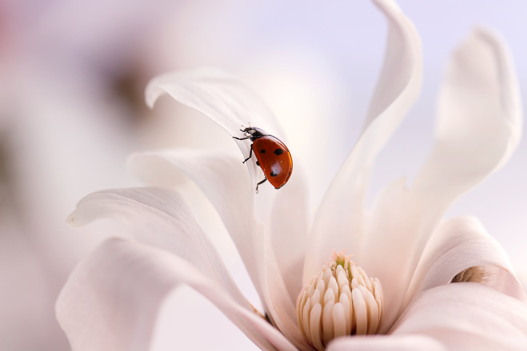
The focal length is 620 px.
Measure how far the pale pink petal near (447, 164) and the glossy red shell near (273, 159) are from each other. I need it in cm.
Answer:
about 2.1 cm
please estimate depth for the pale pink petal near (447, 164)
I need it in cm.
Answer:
about 7.3 cm
